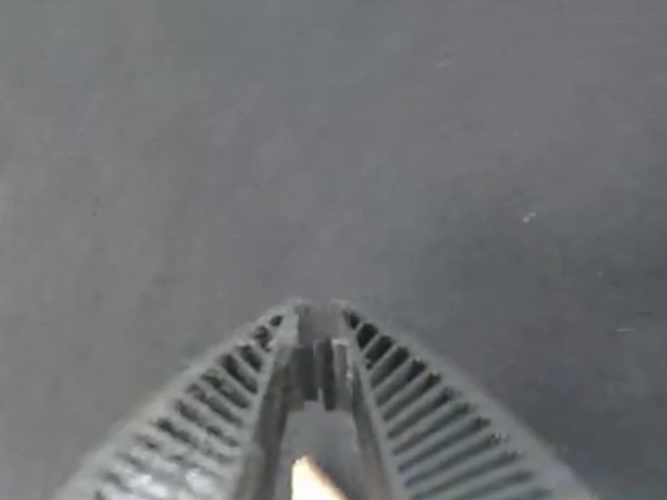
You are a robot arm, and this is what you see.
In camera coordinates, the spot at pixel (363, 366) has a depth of 112 mm.
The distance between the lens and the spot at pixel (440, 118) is 178 mm.
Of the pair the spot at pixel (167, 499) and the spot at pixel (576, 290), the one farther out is the spot at pixel (576, 290).
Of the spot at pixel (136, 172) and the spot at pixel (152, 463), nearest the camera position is the spot at pixel (152, 463).
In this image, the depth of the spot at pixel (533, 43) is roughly 177 mm.
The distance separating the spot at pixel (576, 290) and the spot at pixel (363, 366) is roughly 71 mm.
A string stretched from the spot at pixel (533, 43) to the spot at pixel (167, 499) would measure 142 mm.
